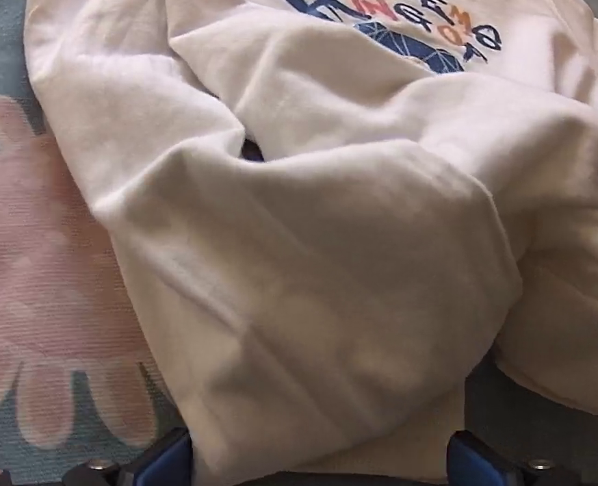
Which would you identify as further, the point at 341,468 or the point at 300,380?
the point at 341,468

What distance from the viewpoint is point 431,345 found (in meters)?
0.132

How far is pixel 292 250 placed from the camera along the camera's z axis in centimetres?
11.9

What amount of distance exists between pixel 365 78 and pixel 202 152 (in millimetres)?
64

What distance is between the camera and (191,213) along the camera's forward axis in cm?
12.2

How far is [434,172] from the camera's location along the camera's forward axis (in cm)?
12.1

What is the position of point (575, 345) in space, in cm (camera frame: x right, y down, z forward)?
(10.0, 3.4, 16.3)

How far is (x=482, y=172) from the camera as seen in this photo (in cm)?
12.8

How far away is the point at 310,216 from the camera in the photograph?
11.6 centimetres

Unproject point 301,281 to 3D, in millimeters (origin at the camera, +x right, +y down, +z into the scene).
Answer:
(1, 9, 120)

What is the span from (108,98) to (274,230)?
75 millimetres

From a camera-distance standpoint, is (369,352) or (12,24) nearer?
(369,352)

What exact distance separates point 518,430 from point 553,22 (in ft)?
0.984

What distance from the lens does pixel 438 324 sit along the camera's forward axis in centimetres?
13.1

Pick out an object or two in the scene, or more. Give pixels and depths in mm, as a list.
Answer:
- white sweatshirt (330, 239): 118 mm

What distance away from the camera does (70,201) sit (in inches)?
6.51

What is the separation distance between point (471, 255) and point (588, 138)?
0.057m

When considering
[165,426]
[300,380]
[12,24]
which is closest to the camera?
[300,380]
